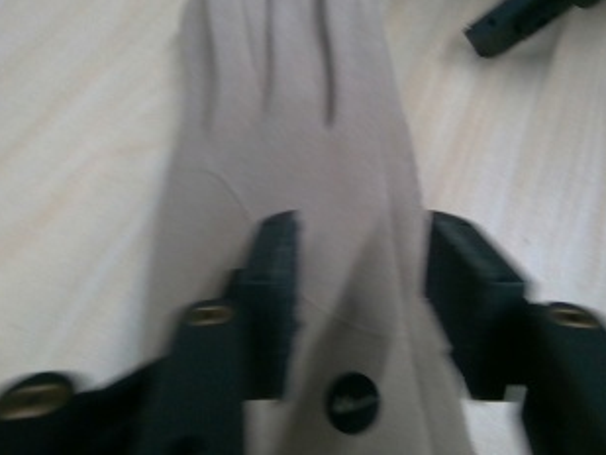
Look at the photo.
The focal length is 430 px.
Say the depth of the glove near (303,112). Tell me briefly. Depth: 18.0 centimeters.
Say the depth of the small black round badge near (352,401). Tell me briefly. Depth: 12.1 centimeters.
Please work out how wide the small black round badge near (352,401) is. Tell me briefly. Maybe 1.5 centimeters.
